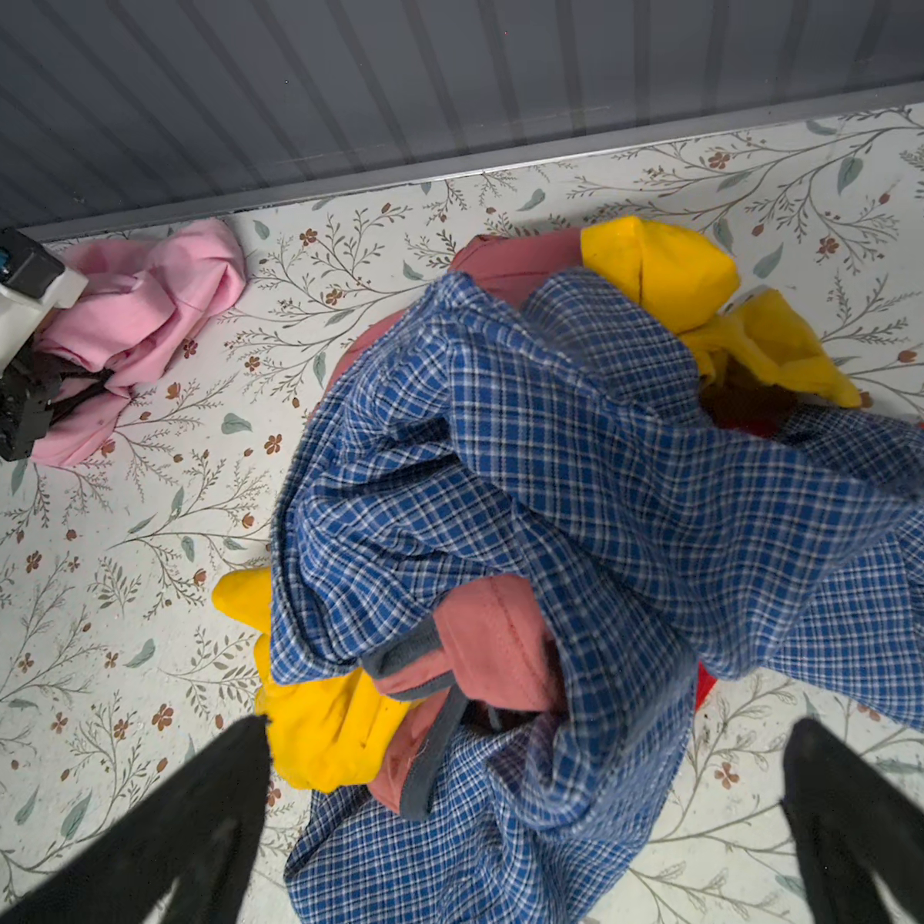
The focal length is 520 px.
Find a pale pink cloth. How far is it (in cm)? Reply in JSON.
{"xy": [166, 283], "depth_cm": 46.8}
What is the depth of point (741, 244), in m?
0.389
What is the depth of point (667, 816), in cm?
29.0
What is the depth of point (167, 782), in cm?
7.4
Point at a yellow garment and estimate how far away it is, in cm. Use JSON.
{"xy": [331, 720], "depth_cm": 23.6}
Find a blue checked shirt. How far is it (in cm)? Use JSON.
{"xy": [510, 444], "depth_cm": 14.6}
